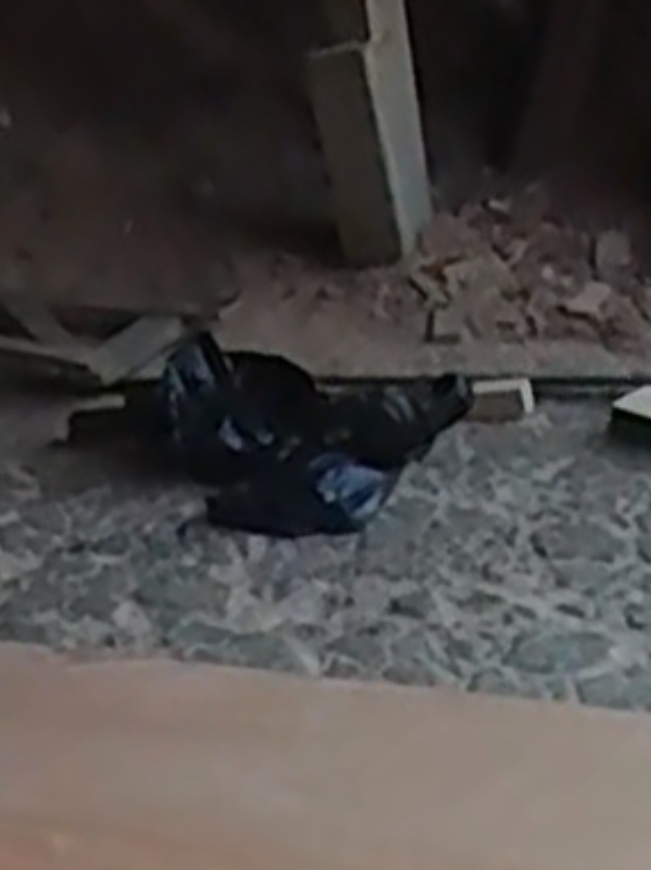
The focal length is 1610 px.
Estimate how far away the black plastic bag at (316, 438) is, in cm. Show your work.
Edge pixels: (164, 370), (462, 419)
Real size ~ 27.3 cm
Size in pixels = sqrt((462 - 164)**2 + (419 - 370)**2) = 302 px
Depth = focal length * real size / size in pixels = 1610 * 27.3 / 302 = 145.5 cm
